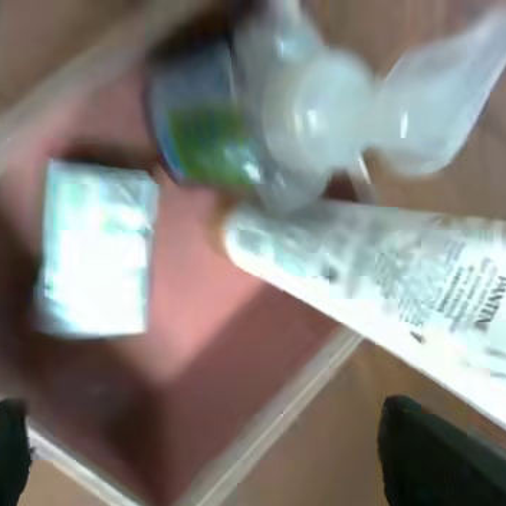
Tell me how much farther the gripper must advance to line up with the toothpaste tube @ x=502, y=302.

2.3 in

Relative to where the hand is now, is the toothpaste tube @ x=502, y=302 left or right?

Right

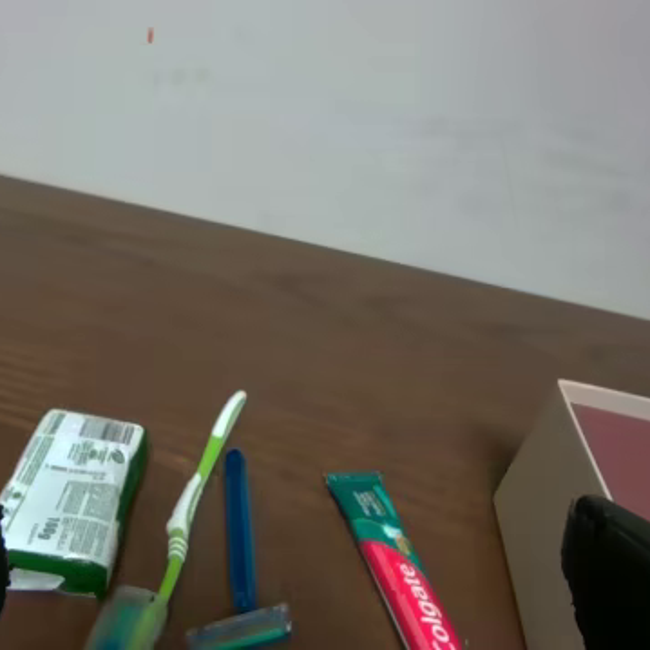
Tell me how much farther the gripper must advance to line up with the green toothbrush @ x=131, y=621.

3.5 in

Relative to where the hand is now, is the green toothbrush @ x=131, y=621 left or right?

Left

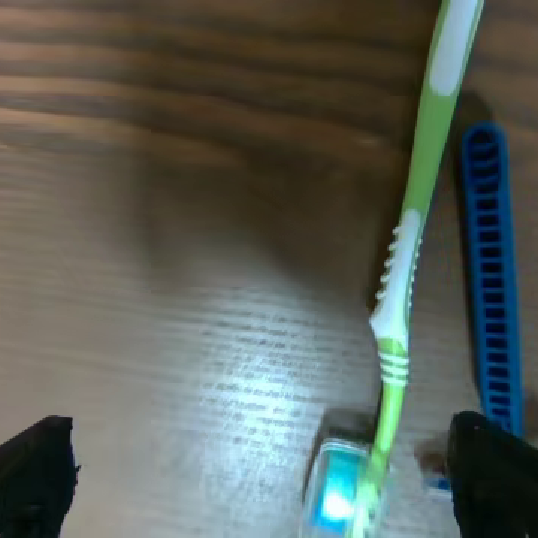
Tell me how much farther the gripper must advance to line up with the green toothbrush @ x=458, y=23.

2.8 in

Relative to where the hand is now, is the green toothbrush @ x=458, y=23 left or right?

Right

